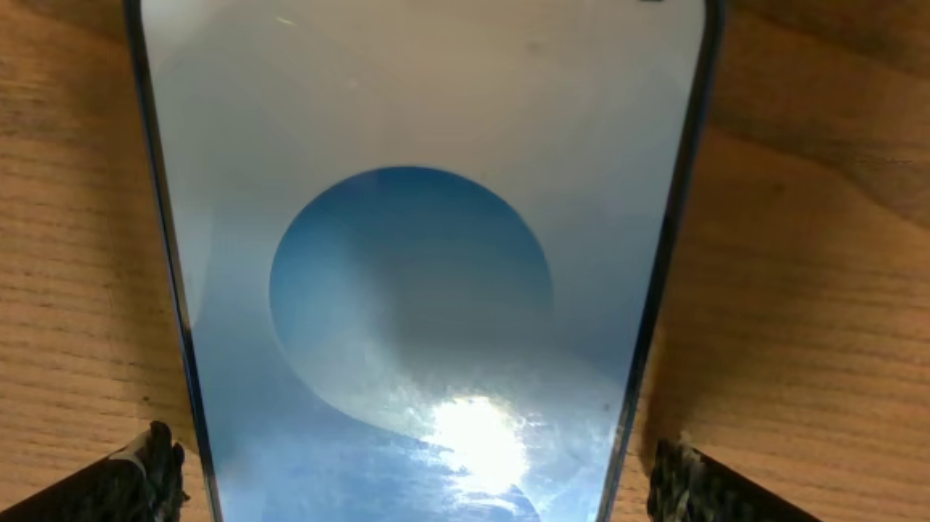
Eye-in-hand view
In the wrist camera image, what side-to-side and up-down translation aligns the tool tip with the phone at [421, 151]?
That's 0.001 m to the right and 0.058 m up.
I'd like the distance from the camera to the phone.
I'd say 0.072 m.
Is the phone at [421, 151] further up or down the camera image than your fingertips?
In the camera image, the phone at [421, 151] appears further up.
